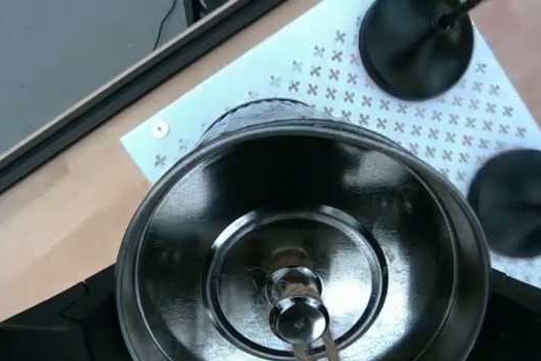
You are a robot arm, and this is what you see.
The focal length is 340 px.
How far off is the shiny silver candle stick holder at x=301, y=258 from the hand's fingertips? (in inches) Number only. 1.5
